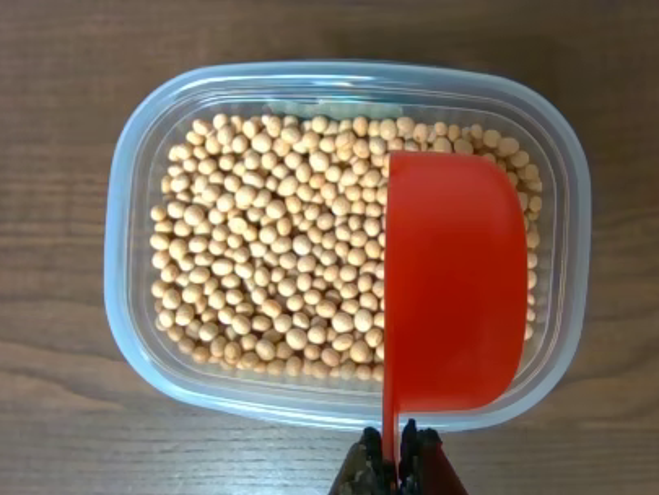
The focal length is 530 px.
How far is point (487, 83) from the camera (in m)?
0.168
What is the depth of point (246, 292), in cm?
19.7
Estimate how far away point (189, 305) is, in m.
0.191
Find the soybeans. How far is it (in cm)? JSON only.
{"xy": [270, 245], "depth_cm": 19.4}
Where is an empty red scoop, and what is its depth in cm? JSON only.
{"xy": [456, 279], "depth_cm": 9.8}
